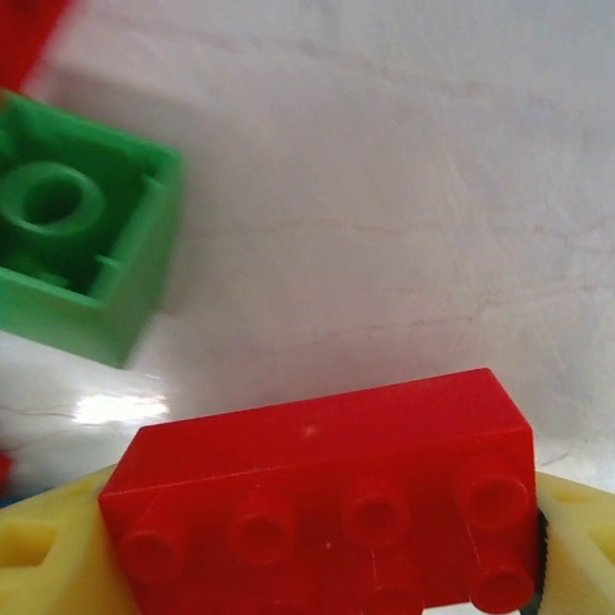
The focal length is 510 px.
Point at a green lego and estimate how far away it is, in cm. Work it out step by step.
Location: (50, 214)
Edge pixels: (10, 331), (81, 119)
Size in the image = √((81 - 10)² + (331 - 119)²) = 224 px
Actual size ≈ 3.8 cm
Distance from the camera = focal length × actual size / size in the image = 510 × 3.8 / 224 = 8.7 cm
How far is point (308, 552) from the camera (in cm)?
6.7
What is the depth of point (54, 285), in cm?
7.5
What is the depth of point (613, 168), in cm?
9.2
